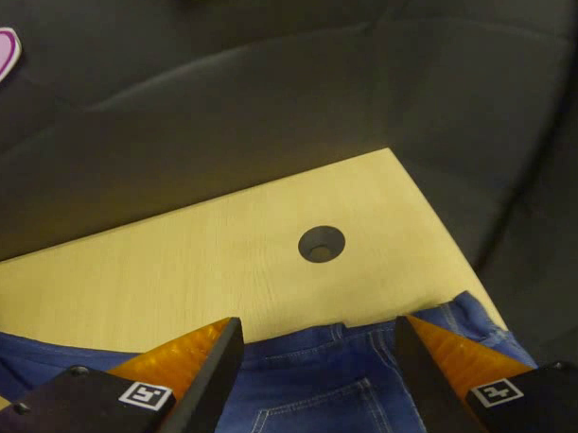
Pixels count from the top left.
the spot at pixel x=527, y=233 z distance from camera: 383 millimeters
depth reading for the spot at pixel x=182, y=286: 347 millimeters
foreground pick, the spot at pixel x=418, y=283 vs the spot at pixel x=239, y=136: The spot at pixel x=418, y=283
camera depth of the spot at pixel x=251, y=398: 223 millimeters
